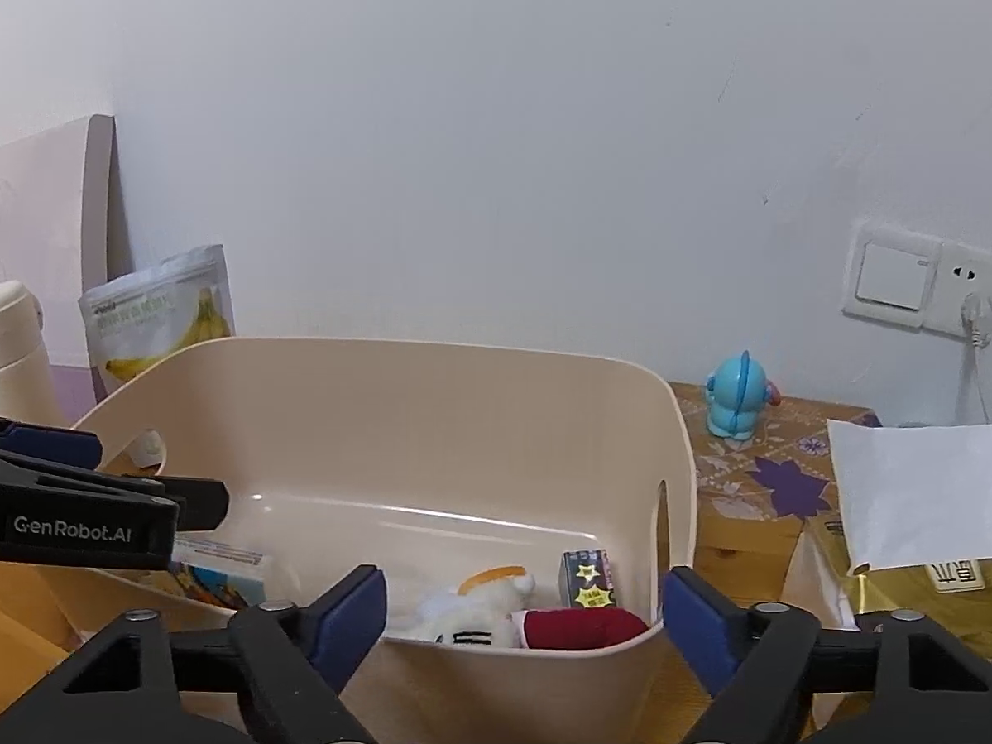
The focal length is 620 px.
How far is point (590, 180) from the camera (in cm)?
50.1
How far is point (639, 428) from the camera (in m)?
0.323
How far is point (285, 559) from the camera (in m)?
0.356
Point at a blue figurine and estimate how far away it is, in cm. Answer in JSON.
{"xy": [738, 388], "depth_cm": 46.1}
